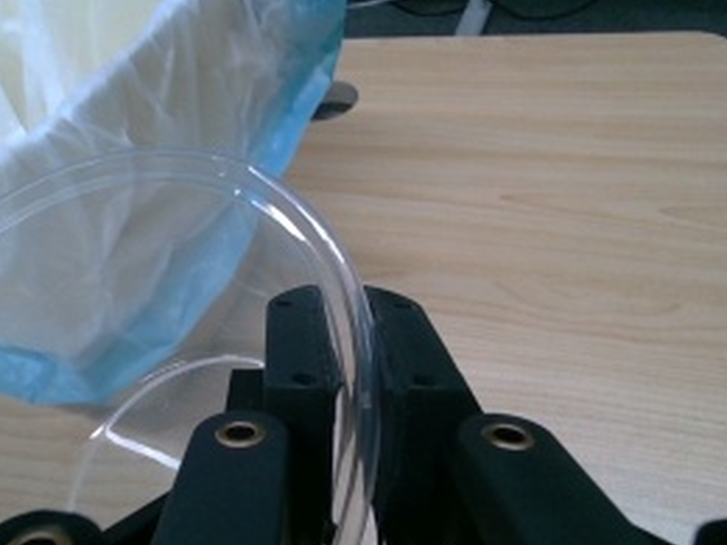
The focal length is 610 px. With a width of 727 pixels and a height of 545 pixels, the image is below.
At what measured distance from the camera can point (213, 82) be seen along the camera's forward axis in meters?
0.23

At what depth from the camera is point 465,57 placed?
441mm

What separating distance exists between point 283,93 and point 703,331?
20.5 centimetres

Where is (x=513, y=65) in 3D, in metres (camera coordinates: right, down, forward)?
(0.098, -0.138, 0.427)

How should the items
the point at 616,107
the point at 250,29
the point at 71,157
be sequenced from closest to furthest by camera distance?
1. the point at 71,157
2. the point at 250,29
3. the point at 616,107

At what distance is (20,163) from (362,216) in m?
0.20

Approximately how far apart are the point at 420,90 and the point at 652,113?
138mm

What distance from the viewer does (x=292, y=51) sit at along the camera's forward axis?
0.864 ft

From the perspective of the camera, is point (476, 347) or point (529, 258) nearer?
point (476, 347)

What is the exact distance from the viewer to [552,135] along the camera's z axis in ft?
1.22

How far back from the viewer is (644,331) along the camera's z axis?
0.902 ft

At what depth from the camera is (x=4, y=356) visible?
19.2cm

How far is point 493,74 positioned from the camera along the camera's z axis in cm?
42.2

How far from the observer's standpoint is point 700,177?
0.34 meters

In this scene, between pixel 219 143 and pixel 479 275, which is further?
pixel 479 275

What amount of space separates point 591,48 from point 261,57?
0.27 meters

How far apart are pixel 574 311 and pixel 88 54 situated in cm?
26.4

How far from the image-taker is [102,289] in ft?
0.61

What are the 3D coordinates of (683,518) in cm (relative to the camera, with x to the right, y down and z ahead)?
(11.0, 8.6, 22.2)

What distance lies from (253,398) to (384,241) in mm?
248

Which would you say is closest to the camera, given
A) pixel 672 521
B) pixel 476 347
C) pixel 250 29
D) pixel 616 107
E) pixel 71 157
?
pixel 71 157

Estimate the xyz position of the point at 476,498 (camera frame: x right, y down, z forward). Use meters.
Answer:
(0.012, 0.024, 0.066)

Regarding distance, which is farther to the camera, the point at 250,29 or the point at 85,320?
the point at 250,29
